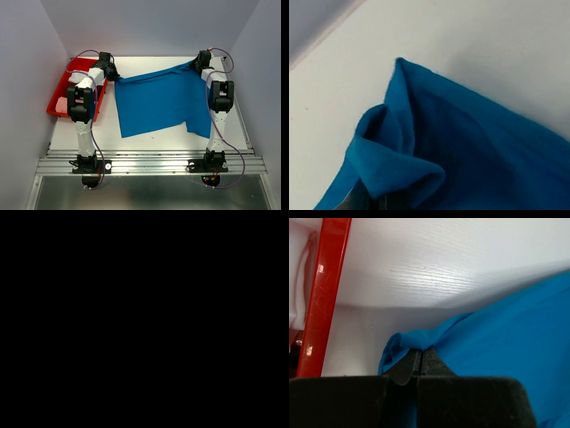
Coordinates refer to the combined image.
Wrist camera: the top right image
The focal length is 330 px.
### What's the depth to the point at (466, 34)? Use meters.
Around 0.187 meters

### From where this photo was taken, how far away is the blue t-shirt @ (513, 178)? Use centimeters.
Around 17.3 centimeters

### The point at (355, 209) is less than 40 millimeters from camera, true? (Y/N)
N

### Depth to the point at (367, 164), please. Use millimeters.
Around 125 millimeters

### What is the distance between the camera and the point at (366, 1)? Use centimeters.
Around 22.4 centimeters

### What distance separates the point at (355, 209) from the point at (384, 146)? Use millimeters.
Around 55 millimeters

